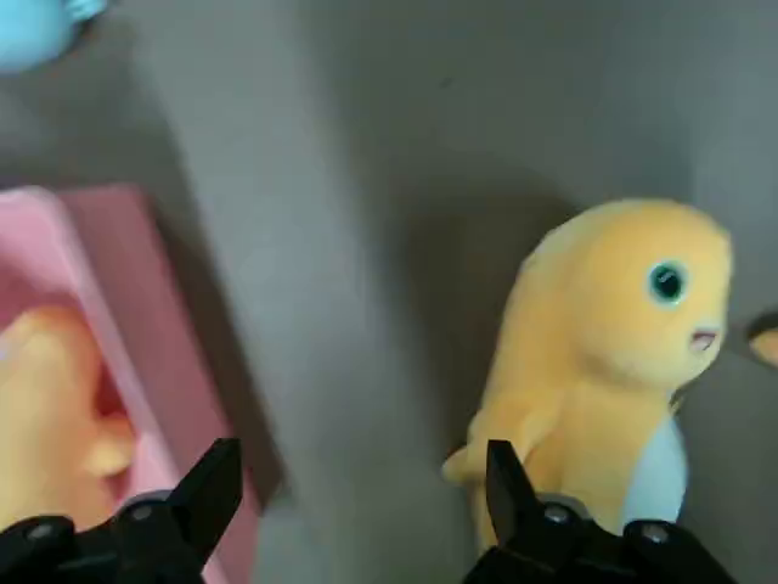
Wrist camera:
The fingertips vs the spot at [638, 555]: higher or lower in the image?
Higher.
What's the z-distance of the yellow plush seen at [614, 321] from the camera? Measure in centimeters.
23.9 centimeters.
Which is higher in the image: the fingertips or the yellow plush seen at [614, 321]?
The yellow plush seen at [614, 321].
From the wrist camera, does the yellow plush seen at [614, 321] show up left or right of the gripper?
Right.
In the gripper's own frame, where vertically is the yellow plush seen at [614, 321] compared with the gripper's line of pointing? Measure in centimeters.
Up 2.8 centimeters.
